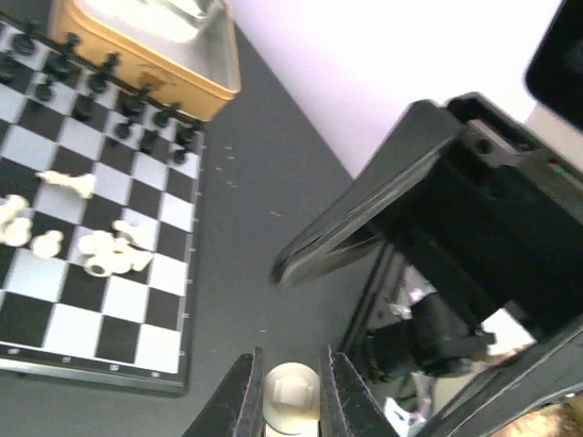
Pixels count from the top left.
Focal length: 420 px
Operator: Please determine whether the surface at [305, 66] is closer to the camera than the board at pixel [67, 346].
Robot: No
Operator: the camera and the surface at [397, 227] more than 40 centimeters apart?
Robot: No
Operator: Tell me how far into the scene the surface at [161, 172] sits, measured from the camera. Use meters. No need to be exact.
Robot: 0.39
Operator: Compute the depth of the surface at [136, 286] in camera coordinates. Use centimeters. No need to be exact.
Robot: 32
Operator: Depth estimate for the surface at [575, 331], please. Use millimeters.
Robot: 109
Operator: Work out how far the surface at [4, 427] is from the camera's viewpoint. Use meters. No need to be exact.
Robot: 0.24
